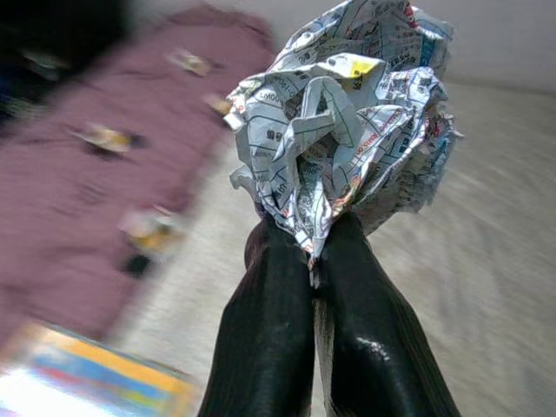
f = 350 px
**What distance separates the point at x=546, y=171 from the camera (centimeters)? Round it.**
85

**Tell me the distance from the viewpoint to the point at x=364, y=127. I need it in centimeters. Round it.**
9

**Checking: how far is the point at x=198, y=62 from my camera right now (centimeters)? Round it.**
110

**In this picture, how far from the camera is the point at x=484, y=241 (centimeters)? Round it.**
64

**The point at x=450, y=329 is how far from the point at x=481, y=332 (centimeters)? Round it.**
4

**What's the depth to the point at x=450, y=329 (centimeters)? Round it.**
50

